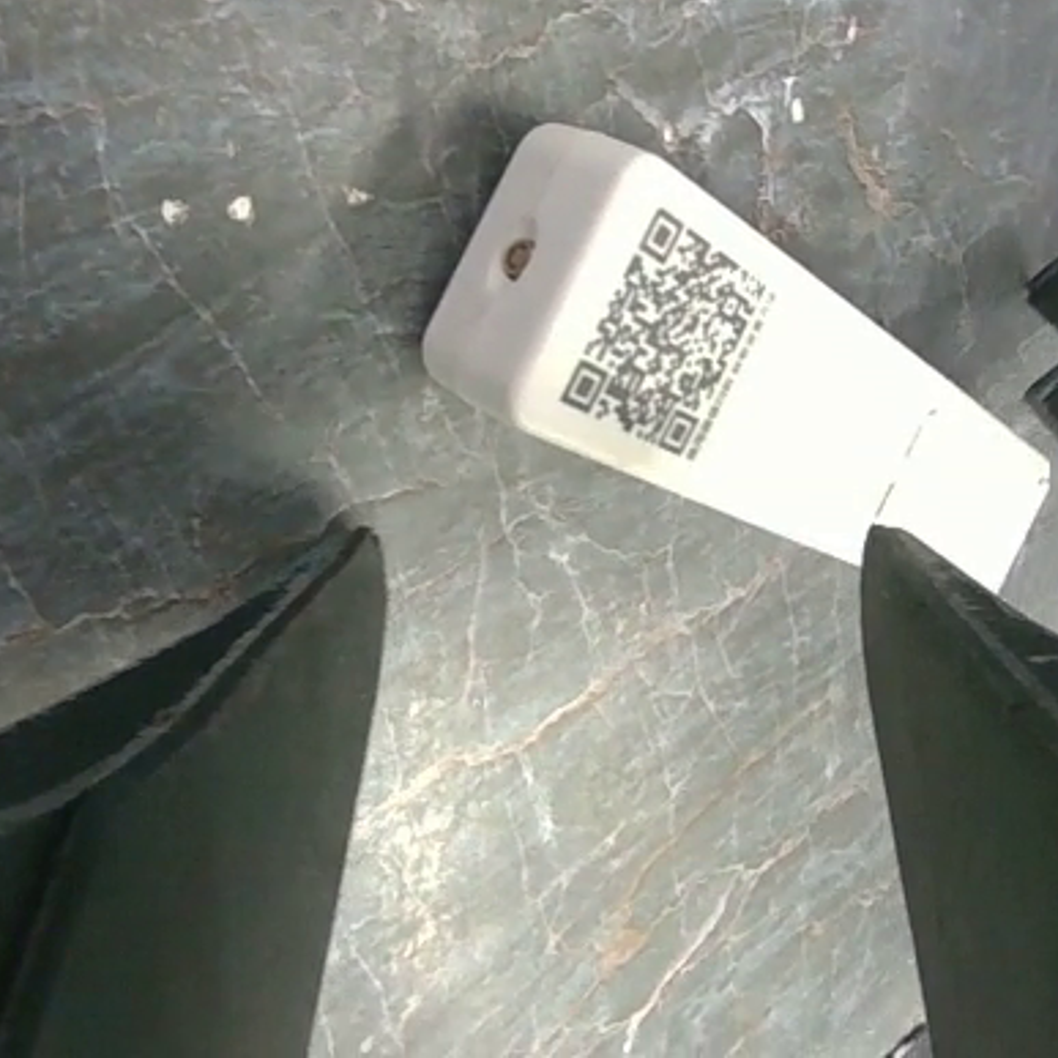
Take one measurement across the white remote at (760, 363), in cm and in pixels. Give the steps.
True span ≈ 3.4 cm
Edges: (693, 500), (806, 272)
Apparent span = √((806 − 693)² + (500 − 272)²) = 254 px
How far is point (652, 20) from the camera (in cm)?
15.3
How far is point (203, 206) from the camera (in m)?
0.120
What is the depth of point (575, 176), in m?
0.134
